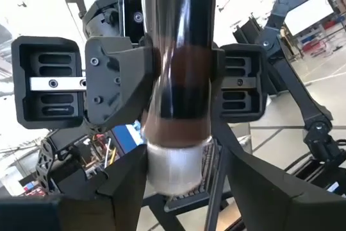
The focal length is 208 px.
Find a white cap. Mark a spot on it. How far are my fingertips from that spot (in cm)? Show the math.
Where the fingertips would meet: at (187, 153), depth ≈ 11.0 cm
White cap: at (175, 168), depth ≈ 8.8 cm
Forward = object depth - fingertip depth = 8.8 - 11.0 = -2.2 cm
Right of the fingertips ≈ -0.7 cm
Down from the fingertips ≈ 0.3 cm
Distance = sqrt(forward^2 + right^2 + down^2) = sqrt((-2.2)^2 + (-0.7)^2 + 0.3^2) = 2.3 cm
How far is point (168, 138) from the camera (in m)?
0.082
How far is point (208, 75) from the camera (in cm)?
8.0
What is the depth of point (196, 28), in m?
0.073
